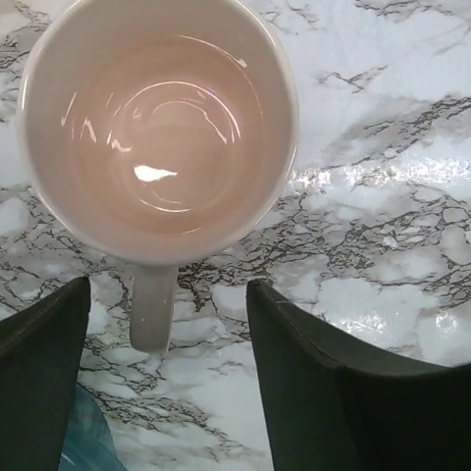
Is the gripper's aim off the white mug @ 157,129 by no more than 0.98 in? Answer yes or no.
yes
